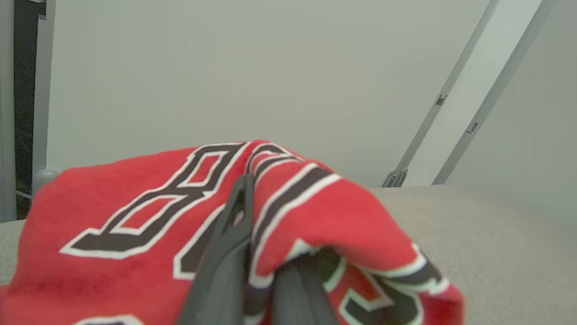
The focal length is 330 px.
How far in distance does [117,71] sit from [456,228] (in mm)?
559

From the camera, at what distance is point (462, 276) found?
38.2 centimetres

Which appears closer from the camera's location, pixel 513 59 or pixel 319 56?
pixel 319 56

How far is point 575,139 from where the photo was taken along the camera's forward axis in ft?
2.530

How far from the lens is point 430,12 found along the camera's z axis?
797 millimetres

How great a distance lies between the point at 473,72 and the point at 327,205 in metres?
1.082

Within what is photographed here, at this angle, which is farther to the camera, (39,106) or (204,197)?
(39,106)

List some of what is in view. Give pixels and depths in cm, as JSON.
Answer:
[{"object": "pale wall", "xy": [269, 31], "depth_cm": 57.2}]

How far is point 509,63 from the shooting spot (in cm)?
89.7

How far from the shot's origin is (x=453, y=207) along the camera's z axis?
0.591 meters

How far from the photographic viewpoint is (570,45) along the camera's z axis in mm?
781

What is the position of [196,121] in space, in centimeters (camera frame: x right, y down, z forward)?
(-17.0, -7.6, 58.5)

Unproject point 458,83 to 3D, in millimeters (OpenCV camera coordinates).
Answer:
(512, -239, 1022)

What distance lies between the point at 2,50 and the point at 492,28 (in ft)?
3.628

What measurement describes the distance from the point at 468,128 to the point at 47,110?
3.393 feet

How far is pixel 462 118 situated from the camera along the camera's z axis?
3.330 ft

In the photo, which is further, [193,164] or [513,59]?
[513,59]

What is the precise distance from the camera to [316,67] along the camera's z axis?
0.684 meters
